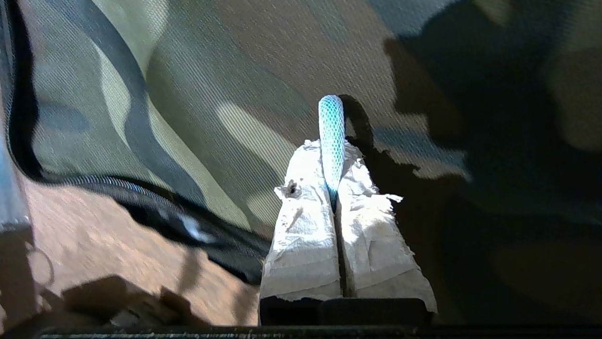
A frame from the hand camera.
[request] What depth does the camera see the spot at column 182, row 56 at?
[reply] approximately 13.5 centimeters
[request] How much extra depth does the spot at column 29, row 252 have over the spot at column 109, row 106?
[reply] approximately 42.8 centimeters
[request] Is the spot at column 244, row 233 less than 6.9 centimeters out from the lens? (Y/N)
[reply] N
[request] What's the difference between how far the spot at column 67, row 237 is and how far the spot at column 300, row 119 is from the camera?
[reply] approximately 38.3 centimeters
